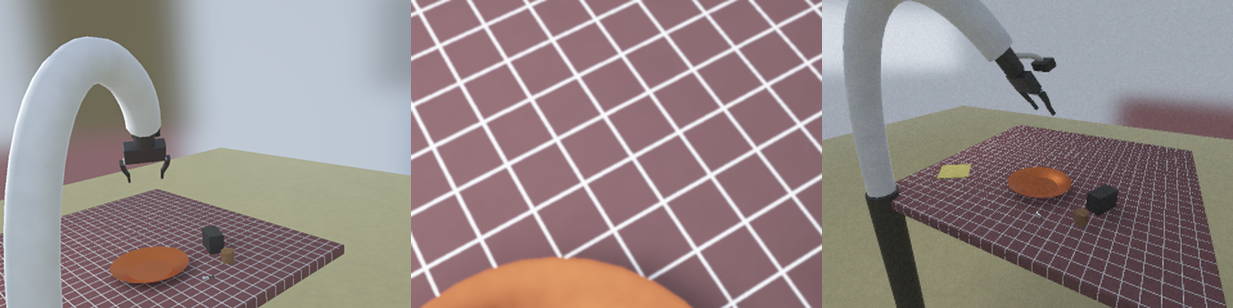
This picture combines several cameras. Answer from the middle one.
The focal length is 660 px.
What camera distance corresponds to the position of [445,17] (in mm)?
449

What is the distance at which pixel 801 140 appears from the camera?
0.41 metres

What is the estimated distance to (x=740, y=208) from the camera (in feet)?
1.28

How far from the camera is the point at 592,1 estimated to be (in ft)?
1.50

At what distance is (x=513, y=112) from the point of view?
416 millimetres

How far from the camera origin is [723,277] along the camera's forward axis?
0.37 meters

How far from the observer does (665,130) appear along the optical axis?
1.357 feet

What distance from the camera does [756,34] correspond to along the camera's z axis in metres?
0.45

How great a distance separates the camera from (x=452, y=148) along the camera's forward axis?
0.40 metres
